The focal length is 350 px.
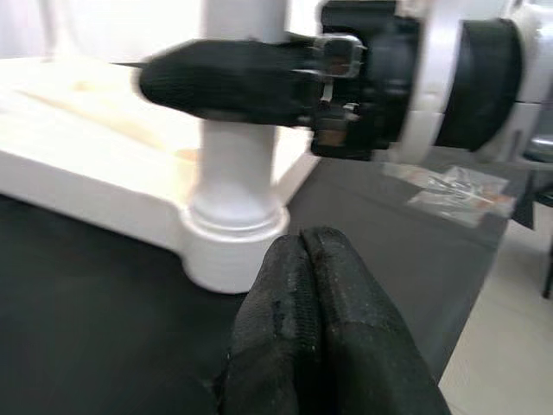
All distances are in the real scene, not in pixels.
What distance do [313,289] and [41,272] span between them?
21.4 cm

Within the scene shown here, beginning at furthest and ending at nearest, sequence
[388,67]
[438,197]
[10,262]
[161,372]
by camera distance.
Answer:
[438,197], [10,262], [161,372], [388,67]

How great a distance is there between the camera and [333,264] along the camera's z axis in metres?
0.07

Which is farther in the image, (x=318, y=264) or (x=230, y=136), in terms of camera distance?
(x=230, y=136)

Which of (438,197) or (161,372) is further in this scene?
(438,197)

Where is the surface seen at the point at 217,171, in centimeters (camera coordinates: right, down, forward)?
(-3.4, -2.0, 19.5)

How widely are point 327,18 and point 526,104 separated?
2.90 inches

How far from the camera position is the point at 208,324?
0.19 metres

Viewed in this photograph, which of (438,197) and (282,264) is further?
(438,197)

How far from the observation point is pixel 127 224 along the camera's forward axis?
9.78 inches

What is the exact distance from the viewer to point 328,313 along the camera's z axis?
0.206 ft

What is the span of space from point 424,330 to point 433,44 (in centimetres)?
15.5

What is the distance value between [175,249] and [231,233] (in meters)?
0.06

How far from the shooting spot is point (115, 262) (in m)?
0.23

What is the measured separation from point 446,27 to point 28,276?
0.25 m

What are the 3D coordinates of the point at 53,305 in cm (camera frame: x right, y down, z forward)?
(-12.6, 5.5, 19.3)

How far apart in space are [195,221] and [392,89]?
13.6 centimetres

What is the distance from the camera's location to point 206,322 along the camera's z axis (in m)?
0.19

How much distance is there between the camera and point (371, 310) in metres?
0.06

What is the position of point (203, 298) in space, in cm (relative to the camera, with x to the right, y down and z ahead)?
(-4.5, 5.4, 20.6)

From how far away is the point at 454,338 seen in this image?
196 mm

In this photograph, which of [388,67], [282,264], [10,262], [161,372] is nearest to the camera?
[282,264]

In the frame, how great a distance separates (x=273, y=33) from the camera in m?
0.14
